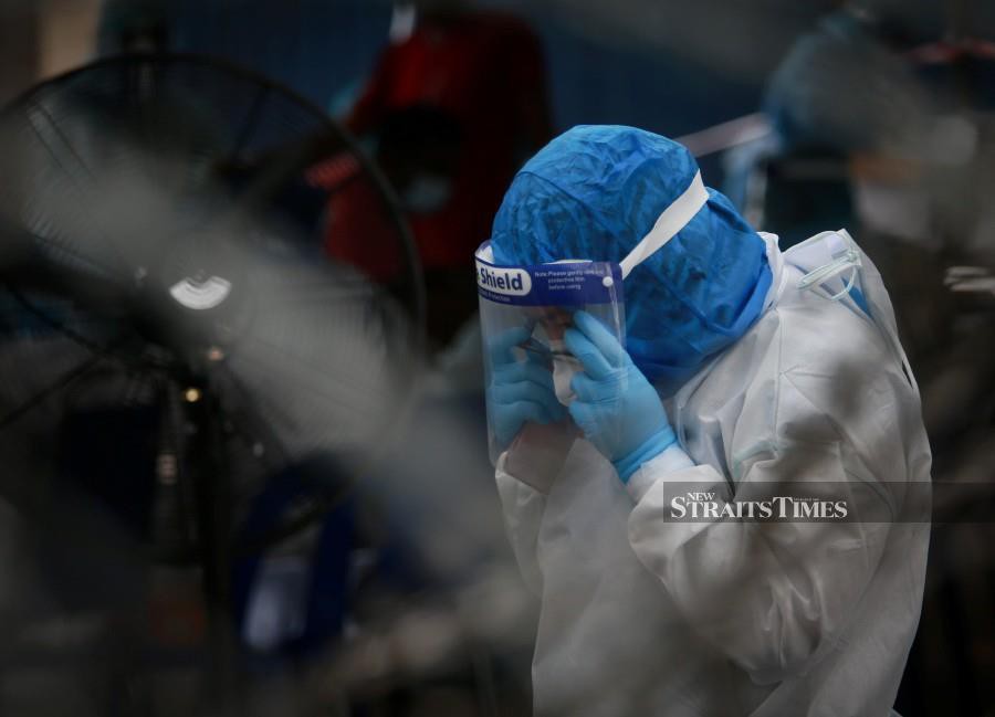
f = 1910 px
How long is the clear face shield at (547, 317) in actual size?
A: 9cm B: 76cm C: 37cm D: 18cm
C

Depth of the clear face shield at (547, 317) from the viewer?
A: 208cm B: 114cm
A

depth of the blue latex glove at (615, 400)
A: 59cm B: 203cm C: 110cm D: 374cm
B

Looking at the picture, what's the actual width of the fan stand pole?
A: 3cm B: 2cm C: 1cm
A

is the blue latex glove at (615, 400) thinner than 20cm across
A: Yes B: No
A

The white ppe coverall: how wide?
A: 215cm B: 108cm C: 54cm
C

